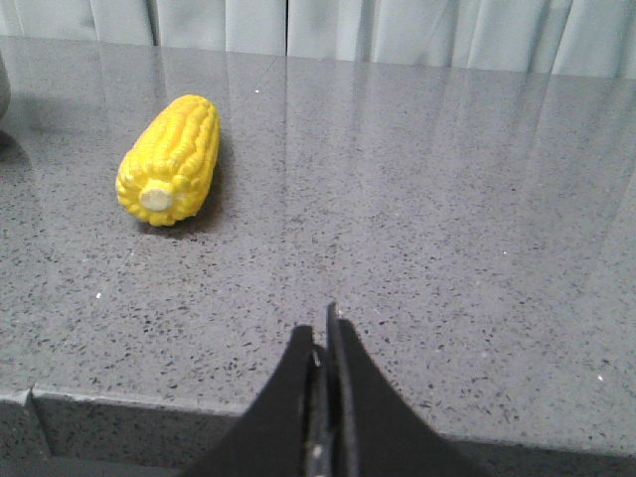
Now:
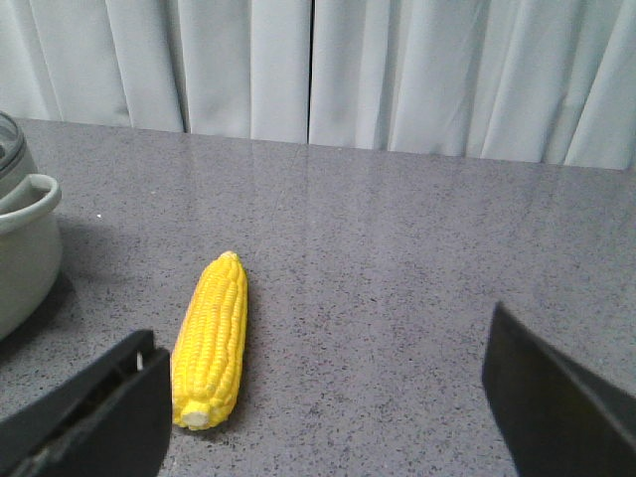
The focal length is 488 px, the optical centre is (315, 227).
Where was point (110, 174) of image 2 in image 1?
[72, 67]
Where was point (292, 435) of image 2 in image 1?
[271, 235]
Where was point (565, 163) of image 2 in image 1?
[553, 72]
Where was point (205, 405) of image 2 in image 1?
[168, 185]
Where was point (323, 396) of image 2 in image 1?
[306, 210]
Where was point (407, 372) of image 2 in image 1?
[399, 195]
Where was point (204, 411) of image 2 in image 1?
[166, 190]
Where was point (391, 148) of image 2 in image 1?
[373, 59]
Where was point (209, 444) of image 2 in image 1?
[174, 241]
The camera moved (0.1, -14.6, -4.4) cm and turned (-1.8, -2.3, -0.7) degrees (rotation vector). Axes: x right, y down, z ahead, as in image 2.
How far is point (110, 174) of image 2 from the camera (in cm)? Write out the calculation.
Match in image 1: (72, 67)
Lens distortion: small
Without the rotation = (72, 67) rotated by (1.8, 2.3, 0.7) degrees = (96, 50)
Shift in y = 50 - 174 = -124 px
Pixels from centre = 50 - 227 = -177 px
Depth = (focal length × move down - pixels from centre × move ahead) / shift = (488 × (-14.6) - (-177) × (-4.4)) / (-124) = (-7124.8 - 778.8) / (-124) = -7903.6 / (-124) = 63.7 cm
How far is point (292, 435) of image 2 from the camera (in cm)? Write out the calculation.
Match in image 1: (271, 235)
Lens distortion: small
Without the rotation = (271, 235) rotated by (1.8, 2.3, 0.7) degrees = (291, 219)
Shift in y = 219 - 435 = -216 px
Pixels from centre = 219 - 227 = -8 px
Depth = (focal length × move down - pixels from centre × move ahead) / shift = (488 × (-14.6) - (-8) × (-4.4)) / (-216) = (-7124.8 - 35.2) / (-216) = -7160 / (-216) = 33.1 cm
